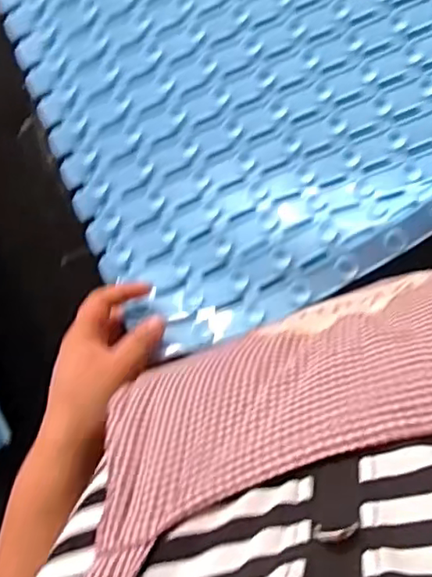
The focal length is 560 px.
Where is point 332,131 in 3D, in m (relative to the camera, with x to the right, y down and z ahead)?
(0.111, -0.150, 0.512)

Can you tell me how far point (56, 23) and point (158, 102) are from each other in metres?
0.14

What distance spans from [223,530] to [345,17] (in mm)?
466

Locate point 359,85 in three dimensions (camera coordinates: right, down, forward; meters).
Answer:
(0.137, -0.194, 0.503)

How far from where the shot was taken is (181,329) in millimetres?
525

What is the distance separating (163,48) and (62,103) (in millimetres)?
117

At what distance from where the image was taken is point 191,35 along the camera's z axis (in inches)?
21.70

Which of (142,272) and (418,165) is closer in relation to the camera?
(418,165)

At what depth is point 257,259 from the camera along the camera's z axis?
51.1 centimetres

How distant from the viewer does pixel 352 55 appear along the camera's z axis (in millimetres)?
507

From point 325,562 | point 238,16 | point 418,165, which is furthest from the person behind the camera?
point 238,16

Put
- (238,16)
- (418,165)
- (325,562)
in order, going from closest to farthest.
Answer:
(325,562)
(418,165)
(238,16)

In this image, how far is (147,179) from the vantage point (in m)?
0.56

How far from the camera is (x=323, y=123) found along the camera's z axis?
0.51 metres

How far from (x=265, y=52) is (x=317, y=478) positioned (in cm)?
42.9

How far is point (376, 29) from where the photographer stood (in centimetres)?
50.2

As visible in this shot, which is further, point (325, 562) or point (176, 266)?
point (176, 266)

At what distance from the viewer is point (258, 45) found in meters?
0.53

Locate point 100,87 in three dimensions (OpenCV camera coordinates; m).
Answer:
(-0.113, -0.206, 0.581)

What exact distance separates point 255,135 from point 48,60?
9.25 inches

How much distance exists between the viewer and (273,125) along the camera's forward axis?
0.53 metres

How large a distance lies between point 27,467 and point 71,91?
350 millimetres

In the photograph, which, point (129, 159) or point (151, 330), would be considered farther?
point (129, 159)
